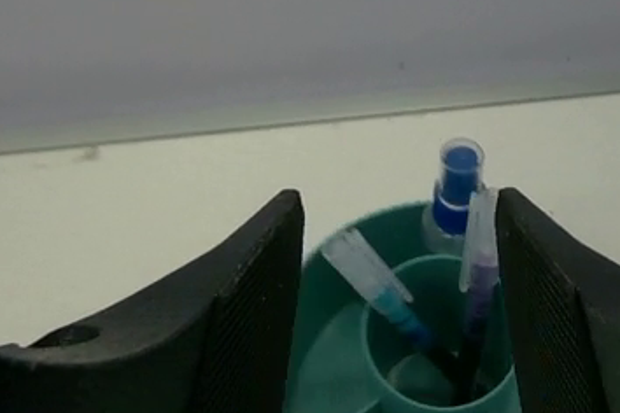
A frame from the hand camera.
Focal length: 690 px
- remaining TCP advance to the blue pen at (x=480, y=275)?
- about 3.8 centimeters
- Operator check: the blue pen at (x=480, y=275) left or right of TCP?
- right
